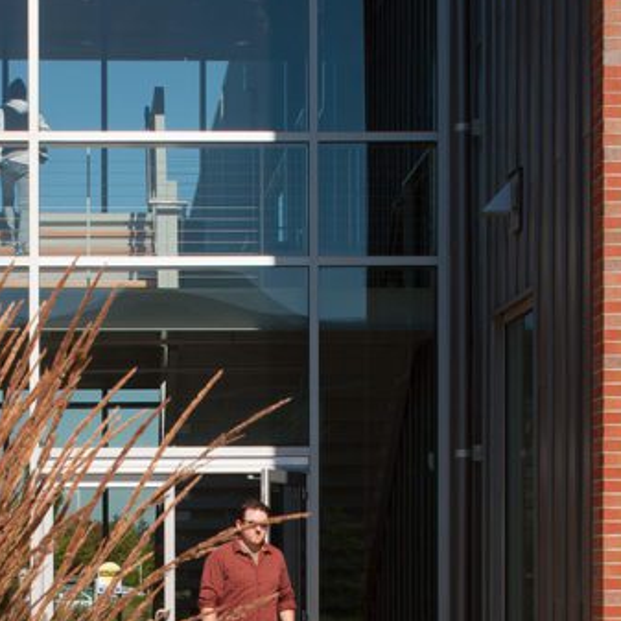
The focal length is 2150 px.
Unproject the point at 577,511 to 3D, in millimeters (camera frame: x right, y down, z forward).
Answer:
(1183, 890, 9574)

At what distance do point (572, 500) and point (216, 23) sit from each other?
434 cm

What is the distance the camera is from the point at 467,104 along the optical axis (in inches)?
496

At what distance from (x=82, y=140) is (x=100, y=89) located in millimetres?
325

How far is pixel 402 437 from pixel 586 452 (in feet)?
10.8

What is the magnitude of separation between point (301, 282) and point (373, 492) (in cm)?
131

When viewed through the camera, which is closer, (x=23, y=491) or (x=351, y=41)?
(x=23, y=491)

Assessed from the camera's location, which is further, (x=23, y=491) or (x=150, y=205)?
(x=150, y=205)

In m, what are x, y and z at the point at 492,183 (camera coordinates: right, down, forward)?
(1.02, -0.71, 12.06)

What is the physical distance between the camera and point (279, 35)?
12818 mm

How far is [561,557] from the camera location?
32.6ft

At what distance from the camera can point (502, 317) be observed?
11858mm

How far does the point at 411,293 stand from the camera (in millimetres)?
12773

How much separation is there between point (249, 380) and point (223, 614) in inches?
375

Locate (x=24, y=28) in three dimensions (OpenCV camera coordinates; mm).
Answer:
(-1696, -1674, 12674)

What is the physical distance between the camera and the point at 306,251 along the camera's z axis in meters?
12.8

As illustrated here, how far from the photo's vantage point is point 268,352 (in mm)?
12725

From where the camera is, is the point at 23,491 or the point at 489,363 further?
the point at 489,363

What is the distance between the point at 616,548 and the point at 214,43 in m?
4.93

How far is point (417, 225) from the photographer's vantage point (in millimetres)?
12819

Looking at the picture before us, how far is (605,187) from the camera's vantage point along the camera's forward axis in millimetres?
9060
